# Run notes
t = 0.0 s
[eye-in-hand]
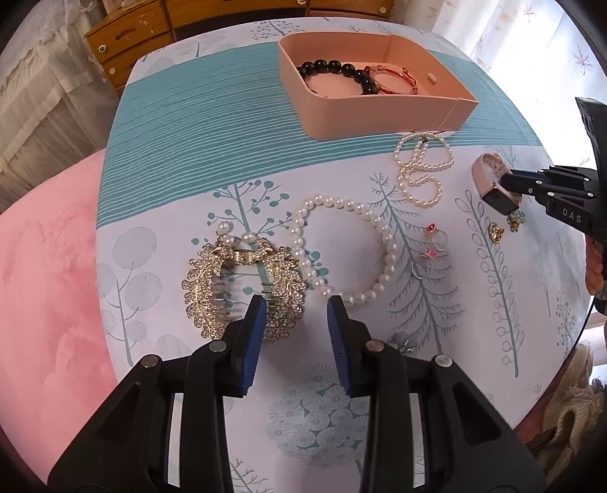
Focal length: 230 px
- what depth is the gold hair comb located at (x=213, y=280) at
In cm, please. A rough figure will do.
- 13cm
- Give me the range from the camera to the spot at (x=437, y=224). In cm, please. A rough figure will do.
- 16cm
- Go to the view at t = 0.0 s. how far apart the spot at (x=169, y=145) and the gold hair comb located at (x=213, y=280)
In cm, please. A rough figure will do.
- 13cm
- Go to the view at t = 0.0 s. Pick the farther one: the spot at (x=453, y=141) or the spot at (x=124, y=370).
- the spot at (x=453, y=141)
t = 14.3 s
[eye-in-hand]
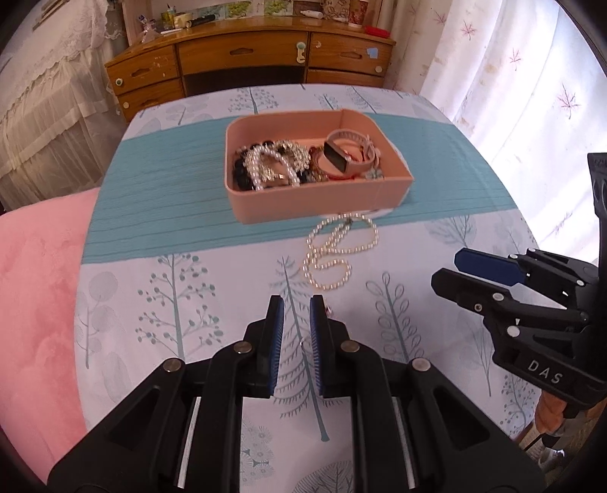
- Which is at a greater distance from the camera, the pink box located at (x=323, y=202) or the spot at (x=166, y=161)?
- the spot at (x=166, y=161)
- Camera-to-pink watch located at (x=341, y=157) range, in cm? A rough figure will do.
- 24cm
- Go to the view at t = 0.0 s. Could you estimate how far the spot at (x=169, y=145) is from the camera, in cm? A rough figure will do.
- 17cm
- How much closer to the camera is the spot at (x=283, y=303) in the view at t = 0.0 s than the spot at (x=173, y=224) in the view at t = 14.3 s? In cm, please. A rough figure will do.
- 8cm
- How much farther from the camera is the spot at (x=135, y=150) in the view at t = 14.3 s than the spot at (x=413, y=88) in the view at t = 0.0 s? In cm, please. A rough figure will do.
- 7cm
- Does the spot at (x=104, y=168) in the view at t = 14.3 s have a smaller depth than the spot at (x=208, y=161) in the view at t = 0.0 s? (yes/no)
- no
